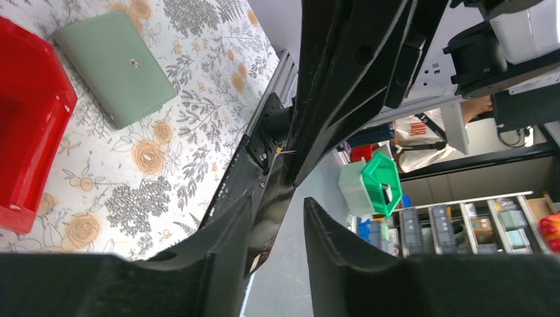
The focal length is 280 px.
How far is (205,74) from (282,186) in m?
0.364

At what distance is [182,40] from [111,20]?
5.75 inches

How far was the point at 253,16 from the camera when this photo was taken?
66.3 cm

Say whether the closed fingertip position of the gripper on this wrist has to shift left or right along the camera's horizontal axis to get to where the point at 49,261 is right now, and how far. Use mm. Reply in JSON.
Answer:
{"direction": "left", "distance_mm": 25}

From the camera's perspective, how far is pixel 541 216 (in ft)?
11.222

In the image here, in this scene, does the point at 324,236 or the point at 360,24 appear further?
the point at 360,24

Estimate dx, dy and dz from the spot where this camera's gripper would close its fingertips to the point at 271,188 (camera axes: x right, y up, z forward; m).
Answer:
(-0.003, 0.004, 0.004)

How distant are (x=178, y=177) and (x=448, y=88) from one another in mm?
413

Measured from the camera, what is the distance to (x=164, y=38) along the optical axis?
0.401 m

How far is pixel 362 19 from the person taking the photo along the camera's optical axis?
12.3 cm

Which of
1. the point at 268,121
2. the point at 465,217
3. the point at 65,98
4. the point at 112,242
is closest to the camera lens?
the point at 65,98

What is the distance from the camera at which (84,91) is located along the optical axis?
11.29 inches

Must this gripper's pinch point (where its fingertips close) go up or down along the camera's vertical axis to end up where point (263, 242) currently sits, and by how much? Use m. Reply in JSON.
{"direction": "down", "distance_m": 0.027}

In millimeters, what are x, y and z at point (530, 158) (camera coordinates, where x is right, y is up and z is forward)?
(3444, 38, 3878)

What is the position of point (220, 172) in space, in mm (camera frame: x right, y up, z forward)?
(-94, -17, 440)

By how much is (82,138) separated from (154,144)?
0.081 metres

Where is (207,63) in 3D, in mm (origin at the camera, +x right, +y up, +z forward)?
(-123, 164, 473)

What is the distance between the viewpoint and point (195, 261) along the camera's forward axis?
62 mm

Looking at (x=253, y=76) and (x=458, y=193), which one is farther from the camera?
(x=458, y=193)

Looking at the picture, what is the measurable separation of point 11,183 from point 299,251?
0.489 meters

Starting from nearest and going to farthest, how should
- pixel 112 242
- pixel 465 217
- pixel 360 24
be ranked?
pixel 360 24 → pixel 112 242 → pixel 465 217

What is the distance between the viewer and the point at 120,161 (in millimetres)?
303

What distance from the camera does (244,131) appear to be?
522 millimetres

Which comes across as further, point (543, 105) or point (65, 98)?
point (543, 105)

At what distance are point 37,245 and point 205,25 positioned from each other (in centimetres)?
40.9

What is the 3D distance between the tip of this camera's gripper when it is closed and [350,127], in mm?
69

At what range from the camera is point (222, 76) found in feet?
1.642
